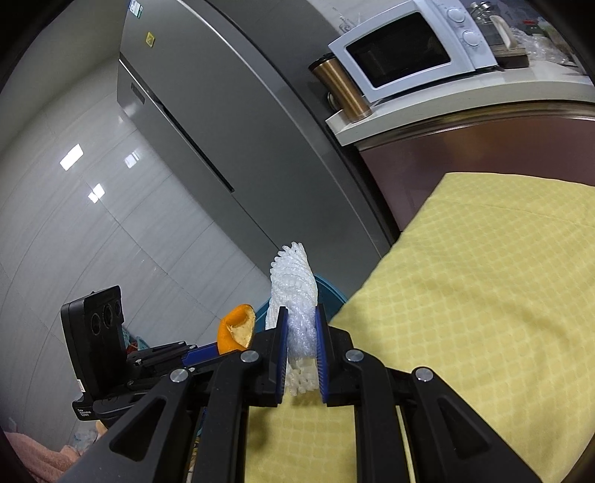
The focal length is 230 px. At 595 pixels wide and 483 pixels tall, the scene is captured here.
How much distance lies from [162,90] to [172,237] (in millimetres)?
794

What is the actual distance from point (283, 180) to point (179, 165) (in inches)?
26.46

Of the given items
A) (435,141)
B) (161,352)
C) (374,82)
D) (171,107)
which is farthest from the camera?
(171,107)

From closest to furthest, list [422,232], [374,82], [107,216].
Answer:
[422,232], [374,82], [107,216]

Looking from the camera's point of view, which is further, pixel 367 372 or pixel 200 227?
pixel 200 227

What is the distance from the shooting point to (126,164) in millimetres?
939

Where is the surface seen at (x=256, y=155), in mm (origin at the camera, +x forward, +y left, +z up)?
(645, 132, 311)

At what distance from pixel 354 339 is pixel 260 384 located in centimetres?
14.6

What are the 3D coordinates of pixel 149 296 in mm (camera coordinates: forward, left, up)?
(1065, 833, -221)

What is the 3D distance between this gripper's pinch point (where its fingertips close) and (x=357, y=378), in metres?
0.063

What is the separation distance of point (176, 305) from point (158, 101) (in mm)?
1065

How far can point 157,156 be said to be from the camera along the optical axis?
3.408ft

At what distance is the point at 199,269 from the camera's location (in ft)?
4.072

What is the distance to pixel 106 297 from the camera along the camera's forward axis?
148 mm

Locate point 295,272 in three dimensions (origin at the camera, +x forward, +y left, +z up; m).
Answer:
(0.160, 0.003, -0.011)

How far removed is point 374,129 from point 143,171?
1.204m

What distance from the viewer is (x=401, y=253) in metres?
0.234

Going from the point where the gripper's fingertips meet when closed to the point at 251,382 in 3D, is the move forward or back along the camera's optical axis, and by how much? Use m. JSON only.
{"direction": "back", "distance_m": 0.058}

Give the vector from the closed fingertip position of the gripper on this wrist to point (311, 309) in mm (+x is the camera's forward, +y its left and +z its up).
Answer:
(6, -6, 5)

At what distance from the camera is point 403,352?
0.517ft

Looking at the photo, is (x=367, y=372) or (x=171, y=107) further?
(x=171, y=107)

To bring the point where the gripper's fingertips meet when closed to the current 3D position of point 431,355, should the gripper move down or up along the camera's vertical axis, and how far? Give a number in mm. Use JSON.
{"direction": "down", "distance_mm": 38}

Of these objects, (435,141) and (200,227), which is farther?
(200,227)

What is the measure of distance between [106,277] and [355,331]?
51.57 inches

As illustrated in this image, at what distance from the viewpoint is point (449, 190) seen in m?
0.247

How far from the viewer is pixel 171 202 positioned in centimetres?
112.6

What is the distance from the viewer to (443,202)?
0.240 meters
